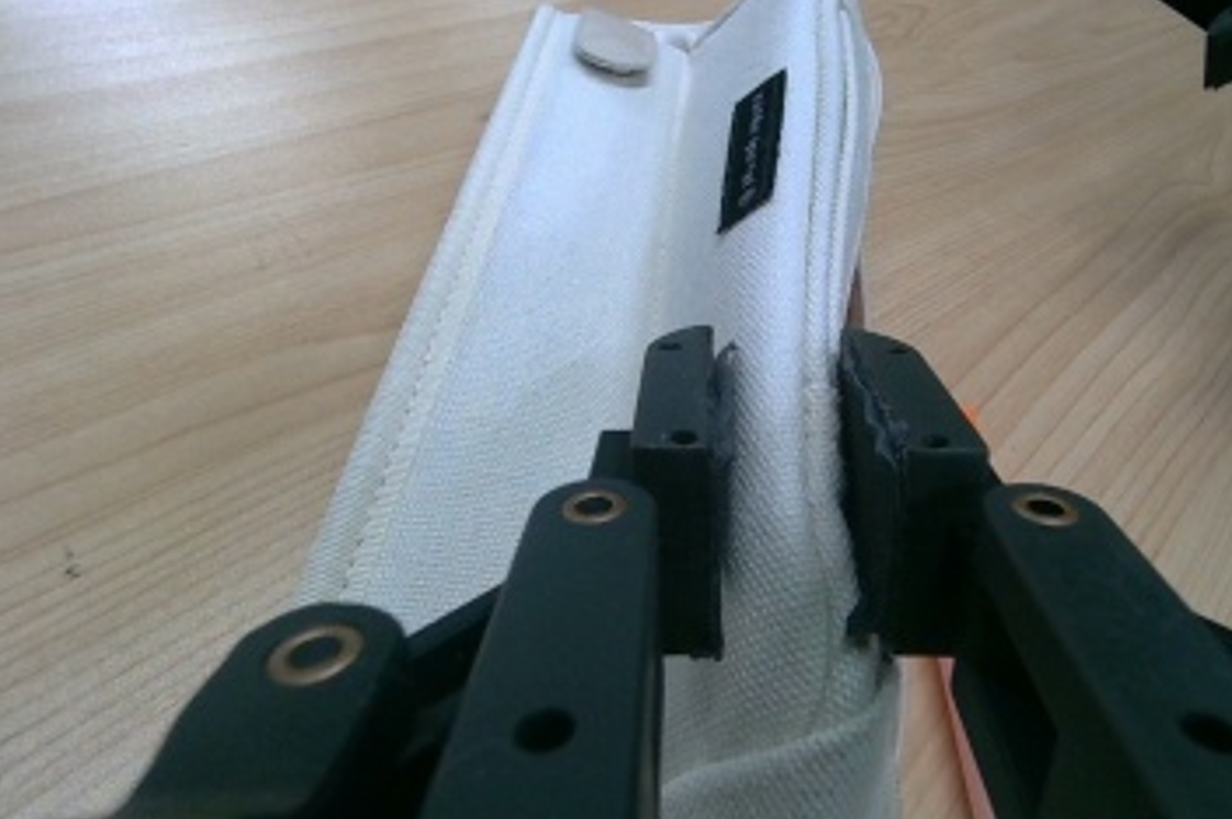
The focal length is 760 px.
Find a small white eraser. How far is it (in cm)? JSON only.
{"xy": [610, 43], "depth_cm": 24.6}
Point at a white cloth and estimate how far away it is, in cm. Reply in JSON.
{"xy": [586, 260], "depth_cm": 20.3}
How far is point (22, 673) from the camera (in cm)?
12.6
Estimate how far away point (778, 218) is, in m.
0.136
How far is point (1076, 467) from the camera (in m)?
0.226
